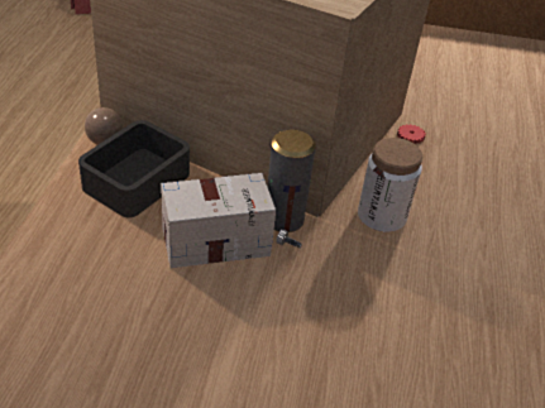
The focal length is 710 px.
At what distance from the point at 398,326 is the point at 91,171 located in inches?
17.06

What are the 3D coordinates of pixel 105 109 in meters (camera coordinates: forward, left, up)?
(1.014, 0.243, 0.139)

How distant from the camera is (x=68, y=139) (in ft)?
6.905

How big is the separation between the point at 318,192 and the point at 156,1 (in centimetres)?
32.1

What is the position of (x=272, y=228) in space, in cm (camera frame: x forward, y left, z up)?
(86.7, 0.1, -2.9)

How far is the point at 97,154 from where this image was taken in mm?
960

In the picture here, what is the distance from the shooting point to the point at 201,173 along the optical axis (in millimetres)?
1010

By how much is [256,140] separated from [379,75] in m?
0.183

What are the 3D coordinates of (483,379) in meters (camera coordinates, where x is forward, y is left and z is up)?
(0.794, -0.225, -0.189)

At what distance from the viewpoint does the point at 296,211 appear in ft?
2.979

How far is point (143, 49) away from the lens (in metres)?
0.944

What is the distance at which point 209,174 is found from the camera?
1010mm

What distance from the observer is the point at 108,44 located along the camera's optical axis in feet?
3.191

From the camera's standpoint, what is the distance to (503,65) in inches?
50.90

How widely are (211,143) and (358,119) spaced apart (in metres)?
0.201

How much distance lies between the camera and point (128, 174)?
3.251 ft
